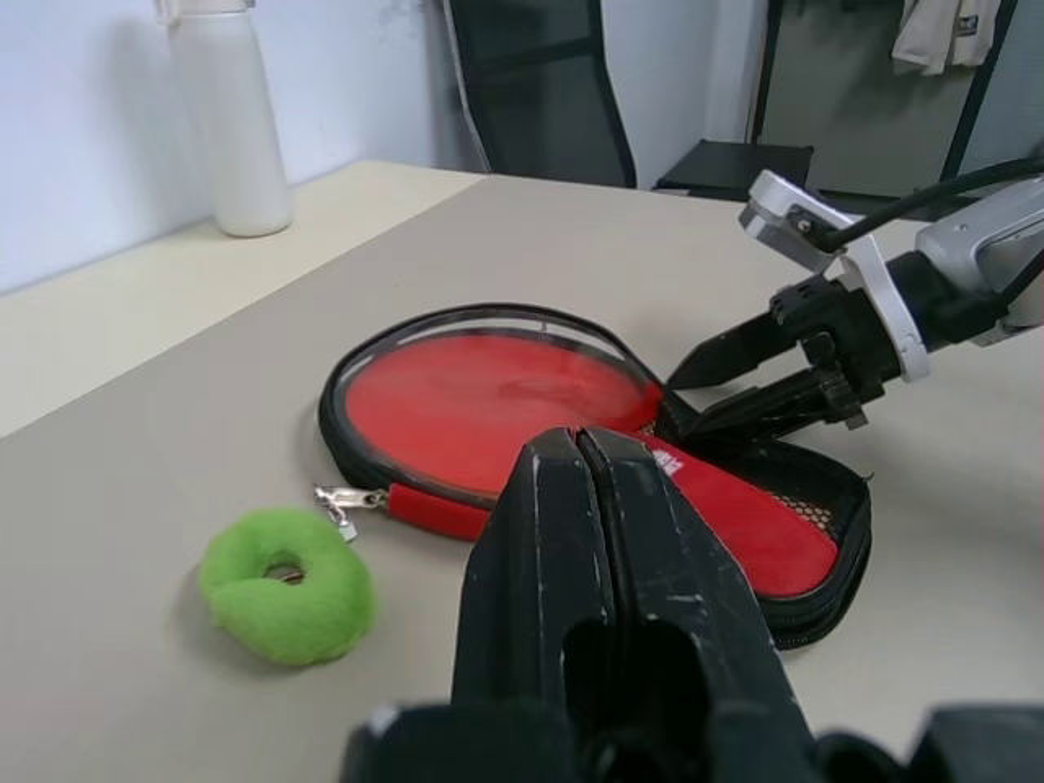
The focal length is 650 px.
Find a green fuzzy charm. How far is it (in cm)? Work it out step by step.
Pixel: (305, 619)
Opposite edges: (232, 634), (345, 542)
Size in pixels = √((345 − 232)² + (634 − 542)²) = 146 px
Real size ≈ 5.1 cm
Depth = focal length × real size / size in pixels = 650 × 5.1 / 146 = 22.7 cm
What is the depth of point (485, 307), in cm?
41.2
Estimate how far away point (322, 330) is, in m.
0.443
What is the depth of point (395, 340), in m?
0.389
